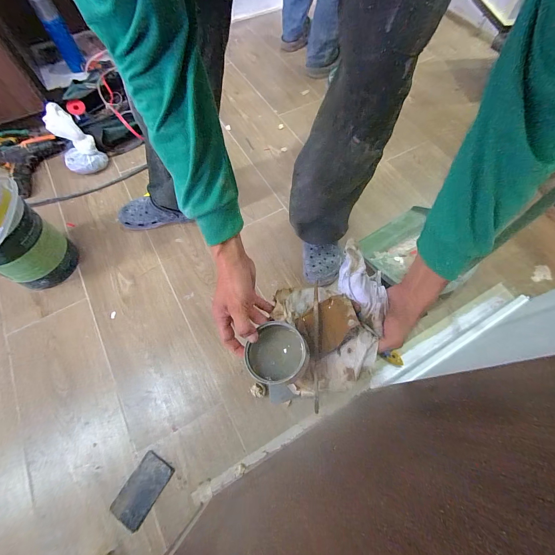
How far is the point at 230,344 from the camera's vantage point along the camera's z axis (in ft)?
1.316

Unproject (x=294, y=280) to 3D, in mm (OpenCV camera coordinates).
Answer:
(47, 7, 746)

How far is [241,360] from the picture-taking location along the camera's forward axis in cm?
66.3

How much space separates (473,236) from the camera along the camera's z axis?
0.302 meters

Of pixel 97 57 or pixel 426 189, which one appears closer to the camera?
pixel 426 189

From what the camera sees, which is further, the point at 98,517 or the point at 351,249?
the point at 98,517

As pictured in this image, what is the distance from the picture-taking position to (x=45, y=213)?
0.835 meters

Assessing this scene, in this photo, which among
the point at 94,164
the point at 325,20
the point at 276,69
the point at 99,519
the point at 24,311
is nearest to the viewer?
the point at 99,519

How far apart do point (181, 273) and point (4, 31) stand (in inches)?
38.60

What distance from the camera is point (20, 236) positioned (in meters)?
0.611

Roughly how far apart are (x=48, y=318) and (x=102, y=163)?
537mm

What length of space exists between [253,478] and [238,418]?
116 millimetres

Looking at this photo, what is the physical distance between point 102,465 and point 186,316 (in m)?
0.350

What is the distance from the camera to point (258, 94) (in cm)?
108.7

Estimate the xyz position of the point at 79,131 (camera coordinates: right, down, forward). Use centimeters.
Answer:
(-61.7, -45.6, 85.7)

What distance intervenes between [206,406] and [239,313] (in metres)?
0.378

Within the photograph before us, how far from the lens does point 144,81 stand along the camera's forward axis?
27.4cm

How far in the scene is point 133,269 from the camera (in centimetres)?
77.3

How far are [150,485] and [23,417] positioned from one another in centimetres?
33.4

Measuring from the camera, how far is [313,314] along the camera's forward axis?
43.9 centimetres

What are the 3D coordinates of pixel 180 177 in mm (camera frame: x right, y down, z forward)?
(-117, -120, 332)

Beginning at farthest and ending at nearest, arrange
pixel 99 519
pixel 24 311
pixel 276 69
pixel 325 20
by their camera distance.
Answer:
pixel 276 69 → pixel 325 20 → pixel 24 311 → pixel 99 519

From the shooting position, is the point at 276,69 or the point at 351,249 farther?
the point at 276,69
